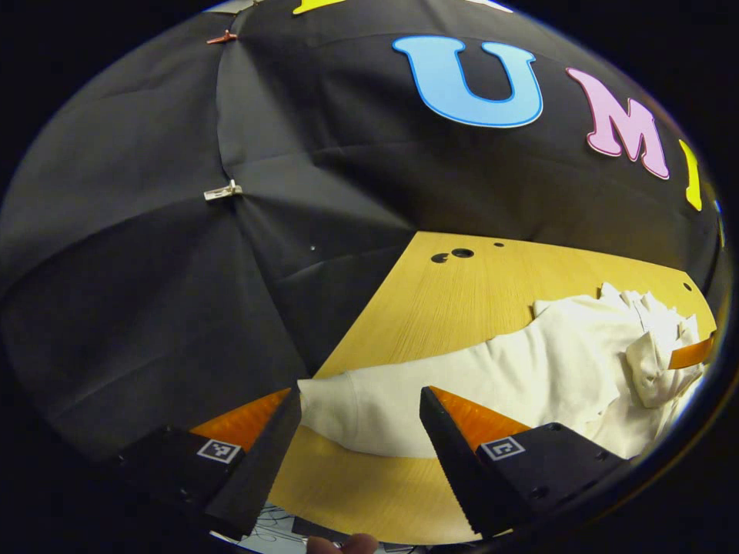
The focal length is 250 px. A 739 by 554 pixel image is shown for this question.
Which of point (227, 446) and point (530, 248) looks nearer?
point (227, 446)

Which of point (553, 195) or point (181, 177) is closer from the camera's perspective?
point (181, 177)

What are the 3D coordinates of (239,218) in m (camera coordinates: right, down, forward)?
(-0.319, -0.167, 0.531)

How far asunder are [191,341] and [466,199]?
0.753 m

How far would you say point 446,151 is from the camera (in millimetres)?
481

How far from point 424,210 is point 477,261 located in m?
0.222

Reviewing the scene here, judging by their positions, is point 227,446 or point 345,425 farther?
point 345,425

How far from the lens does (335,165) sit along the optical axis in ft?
1.874

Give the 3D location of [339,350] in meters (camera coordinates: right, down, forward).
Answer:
(-0.039, 0.108, 0.306)

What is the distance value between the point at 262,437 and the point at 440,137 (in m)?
0.616

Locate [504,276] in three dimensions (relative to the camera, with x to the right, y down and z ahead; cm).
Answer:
(27.4, -0.2, 44.7)

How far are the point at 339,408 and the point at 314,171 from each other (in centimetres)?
59.5

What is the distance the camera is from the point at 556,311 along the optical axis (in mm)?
305

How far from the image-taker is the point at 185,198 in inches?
15.56

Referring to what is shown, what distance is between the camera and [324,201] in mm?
609

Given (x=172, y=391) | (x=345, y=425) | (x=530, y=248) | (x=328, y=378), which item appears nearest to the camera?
(x=345, y=425)

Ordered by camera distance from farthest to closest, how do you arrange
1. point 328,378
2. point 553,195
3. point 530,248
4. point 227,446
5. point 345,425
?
point 530,248, point 553,195, point 328,378, point 345,425, point 227,446

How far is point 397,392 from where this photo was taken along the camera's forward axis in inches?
9.18

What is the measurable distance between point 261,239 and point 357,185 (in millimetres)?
297

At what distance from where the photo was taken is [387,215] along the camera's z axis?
669 mm

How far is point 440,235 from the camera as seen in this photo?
690mm

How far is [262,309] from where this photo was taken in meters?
0.594

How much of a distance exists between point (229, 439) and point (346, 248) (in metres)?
0.643
